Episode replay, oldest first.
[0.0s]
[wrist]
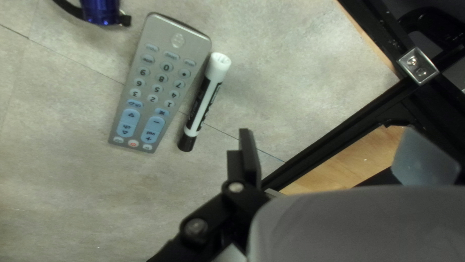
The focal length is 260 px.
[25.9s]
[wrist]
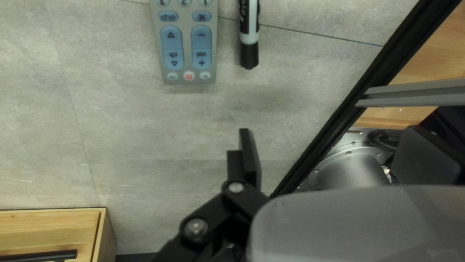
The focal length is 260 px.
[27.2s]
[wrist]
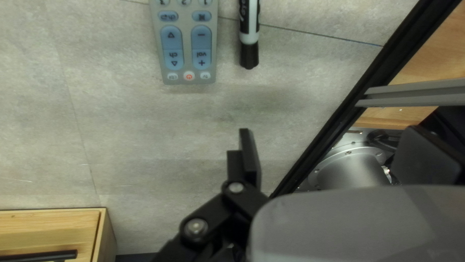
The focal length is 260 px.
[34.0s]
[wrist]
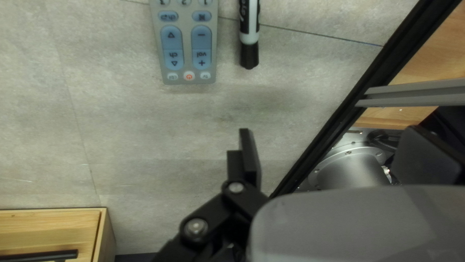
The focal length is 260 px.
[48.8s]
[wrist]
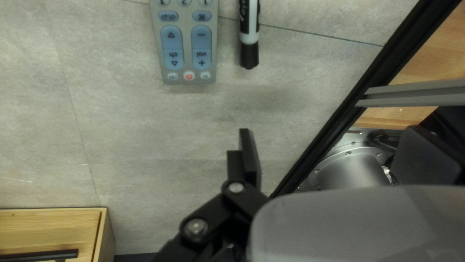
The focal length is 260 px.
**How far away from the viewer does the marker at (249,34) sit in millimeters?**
~209 millimetres.

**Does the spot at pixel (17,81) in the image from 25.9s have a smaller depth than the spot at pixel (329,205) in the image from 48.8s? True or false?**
False.

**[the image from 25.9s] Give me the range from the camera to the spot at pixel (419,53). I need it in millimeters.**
~270 millimetres.

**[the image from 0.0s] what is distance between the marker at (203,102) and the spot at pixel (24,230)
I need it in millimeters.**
~398 millimetres.

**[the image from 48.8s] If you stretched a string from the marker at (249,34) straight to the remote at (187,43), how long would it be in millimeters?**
~50 millimetres.

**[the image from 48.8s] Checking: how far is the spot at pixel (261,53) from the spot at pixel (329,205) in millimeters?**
~191 millimetres.

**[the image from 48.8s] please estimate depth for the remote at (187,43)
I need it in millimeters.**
~202 millimetres.

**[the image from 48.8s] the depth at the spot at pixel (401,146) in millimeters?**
~148 millimetres.

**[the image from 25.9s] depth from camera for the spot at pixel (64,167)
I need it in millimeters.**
~341 millimetres.

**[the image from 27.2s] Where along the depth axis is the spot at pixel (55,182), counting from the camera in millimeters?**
~365 millimetres.

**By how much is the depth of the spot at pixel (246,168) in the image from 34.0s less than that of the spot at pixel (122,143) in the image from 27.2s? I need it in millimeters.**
206 millimetres.

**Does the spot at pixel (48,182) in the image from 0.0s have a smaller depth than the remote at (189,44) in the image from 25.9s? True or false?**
False.

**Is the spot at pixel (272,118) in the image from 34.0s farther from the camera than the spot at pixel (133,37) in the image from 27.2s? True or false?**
True.

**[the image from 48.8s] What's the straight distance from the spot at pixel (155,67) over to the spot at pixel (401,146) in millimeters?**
~202 millimetres.

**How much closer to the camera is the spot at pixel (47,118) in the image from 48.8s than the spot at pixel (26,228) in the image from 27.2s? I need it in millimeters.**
115 millimetres.

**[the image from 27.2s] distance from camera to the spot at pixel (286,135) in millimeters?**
~347 millimetres.

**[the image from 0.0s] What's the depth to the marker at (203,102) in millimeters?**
~244 millimetres.

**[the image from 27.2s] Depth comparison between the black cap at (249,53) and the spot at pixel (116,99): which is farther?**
The spot at pixel (116,99).

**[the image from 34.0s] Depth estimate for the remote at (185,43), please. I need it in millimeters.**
~202 millimetres.

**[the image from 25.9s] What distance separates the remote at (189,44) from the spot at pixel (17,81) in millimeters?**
~165 millimetres.

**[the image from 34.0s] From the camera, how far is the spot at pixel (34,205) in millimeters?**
~406 millimetres.

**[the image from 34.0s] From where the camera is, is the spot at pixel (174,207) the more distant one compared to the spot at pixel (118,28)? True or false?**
True.

